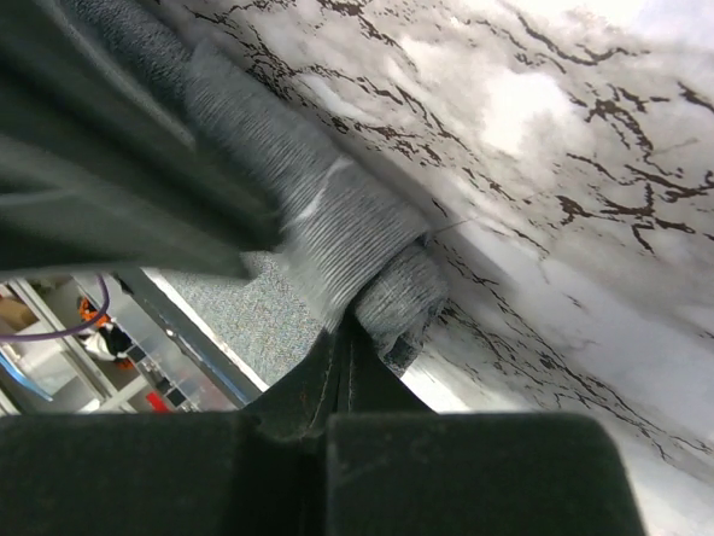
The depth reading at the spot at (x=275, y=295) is 19 centimetres.
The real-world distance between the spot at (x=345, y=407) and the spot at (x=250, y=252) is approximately 4 centimetres.
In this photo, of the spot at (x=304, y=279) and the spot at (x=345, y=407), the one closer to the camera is the spot at (x=345, y=407).
